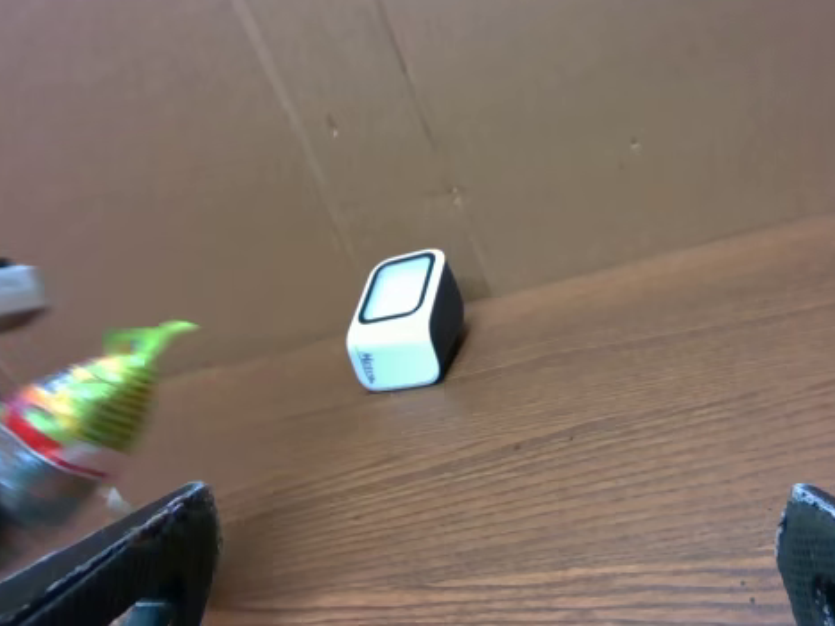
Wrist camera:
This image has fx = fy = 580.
Laterally, the white barcode scanner at pixel column 404, row 330 lies away from the gripper tips by 3.3 in to the left.
The forward distance from the fingertips along the approach axis to the white barcode scanner at pixel column 404, row 330 is 15.2 in.
